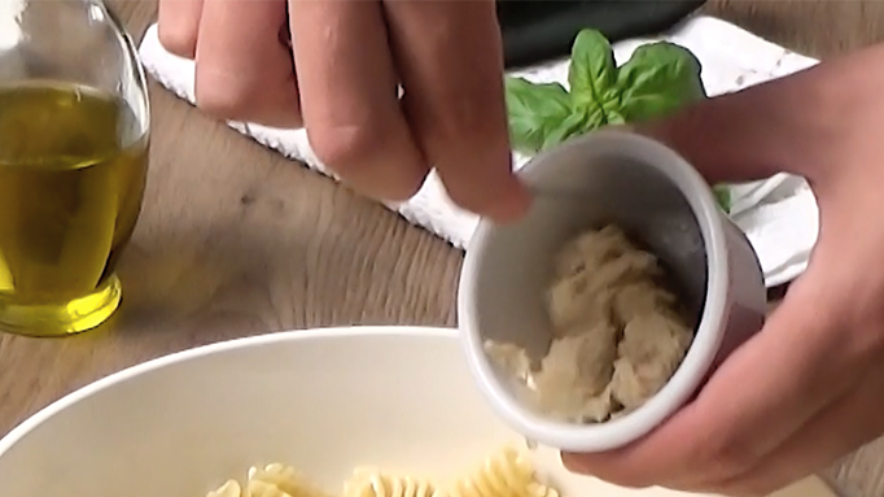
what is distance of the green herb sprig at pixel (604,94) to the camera 91.5 cm
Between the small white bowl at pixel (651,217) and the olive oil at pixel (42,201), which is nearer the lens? The small white bowl
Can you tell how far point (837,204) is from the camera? 67.5 cm
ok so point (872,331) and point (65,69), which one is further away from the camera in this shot Point (65,69)
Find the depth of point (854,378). 67.0 cm
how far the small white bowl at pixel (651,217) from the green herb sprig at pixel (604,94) 21.9 cm
